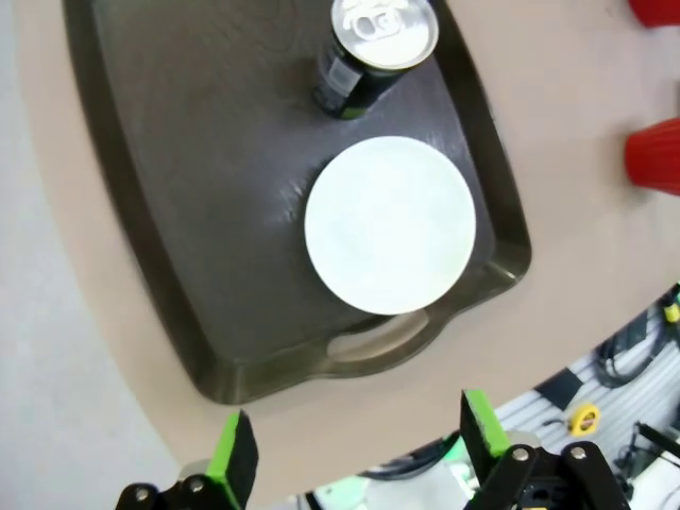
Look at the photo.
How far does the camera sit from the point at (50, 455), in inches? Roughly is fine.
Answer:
I'd estimate 41 inches.
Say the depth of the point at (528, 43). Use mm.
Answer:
Roughly 291 millimetres from the viewpoint.
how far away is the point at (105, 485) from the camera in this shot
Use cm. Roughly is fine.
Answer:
It's about 110 centimetres away.
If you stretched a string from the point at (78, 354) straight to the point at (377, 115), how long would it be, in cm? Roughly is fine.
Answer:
About 122 centimetres, straight-line.
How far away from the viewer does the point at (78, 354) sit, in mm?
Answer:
Close to 1021 millimetres.
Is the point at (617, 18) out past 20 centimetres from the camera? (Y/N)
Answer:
Y
